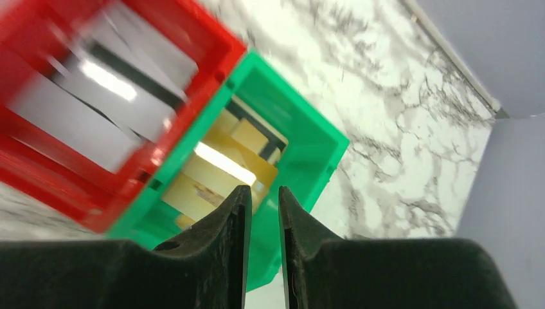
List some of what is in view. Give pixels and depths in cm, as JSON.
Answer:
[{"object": "green plastic bin", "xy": [308, 148], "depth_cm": 28.2}]

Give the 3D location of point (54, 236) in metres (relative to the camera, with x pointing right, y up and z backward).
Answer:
(-0.187, -0.068, -0.235)

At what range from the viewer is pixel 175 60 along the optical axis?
0.894ft

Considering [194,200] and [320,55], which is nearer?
[194,200]

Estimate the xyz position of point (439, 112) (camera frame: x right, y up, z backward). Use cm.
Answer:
(25.7, 6.7, -42.9)

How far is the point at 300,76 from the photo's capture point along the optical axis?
335 mm

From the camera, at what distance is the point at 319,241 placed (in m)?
0.076

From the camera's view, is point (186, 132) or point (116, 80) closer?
point (186, 132)

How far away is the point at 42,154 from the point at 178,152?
0.127 metres

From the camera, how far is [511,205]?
437mm

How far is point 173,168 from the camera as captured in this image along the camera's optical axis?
0.665ft

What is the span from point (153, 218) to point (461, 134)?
0.464 m

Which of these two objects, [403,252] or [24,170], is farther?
[24,170]

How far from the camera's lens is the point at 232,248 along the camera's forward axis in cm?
9.0

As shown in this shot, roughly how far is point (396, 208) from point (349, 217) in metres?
0.082

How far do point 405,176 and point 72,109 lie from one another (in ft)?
1.312

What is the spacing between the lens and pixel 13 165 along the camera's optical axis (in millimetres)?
190

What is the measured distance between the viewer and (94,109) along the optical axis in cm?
24.5
